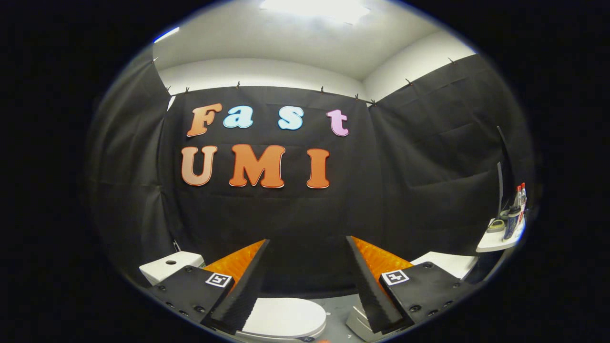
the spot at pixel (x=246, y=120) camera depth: 116.9cm
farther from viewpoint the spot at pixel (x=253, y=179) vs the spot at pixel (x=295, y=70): the spot at pixel (x=295, y=70)
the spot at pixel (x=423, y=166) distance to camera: 113.3cm
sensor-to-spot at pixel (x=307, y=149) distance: 126.9cm
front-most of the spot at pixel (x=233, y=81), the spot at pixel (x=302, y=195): the spot at pixel (x=302, y=195)
